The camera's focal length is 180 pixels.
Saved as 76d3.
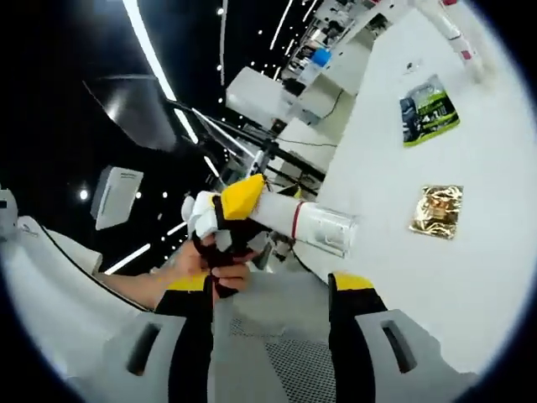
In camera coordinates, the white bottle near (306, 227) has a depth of 4.9 inches.
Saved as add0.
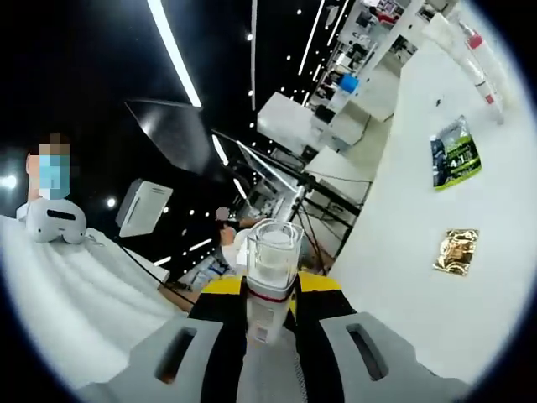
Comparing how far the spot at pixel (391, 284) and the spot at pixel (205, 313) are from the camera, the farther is the spot at pixel (391, 284).
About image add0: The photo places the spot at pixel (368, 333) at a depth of 1.7 inches.
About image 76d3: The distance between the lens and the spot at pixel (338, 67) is 79.4 inches.
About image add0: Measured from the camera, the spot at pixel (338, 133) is 137.7 inches away.
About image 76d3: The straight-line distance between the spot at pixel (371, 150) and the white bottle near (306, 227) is 11.6 inches.
